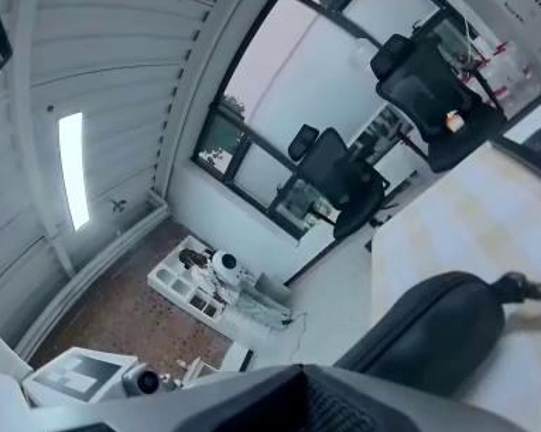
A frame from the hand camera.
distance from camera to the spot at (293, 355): 1.83m.
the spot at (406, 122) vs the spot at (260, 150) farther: The spot at (260, 150).
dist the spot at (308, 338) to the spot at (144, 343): 2.16m.
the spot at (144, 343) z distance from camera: 2.33m.
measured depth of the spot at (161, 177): 3.33m.
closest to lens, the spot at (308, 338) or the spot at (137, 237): The spot at (308, 338).
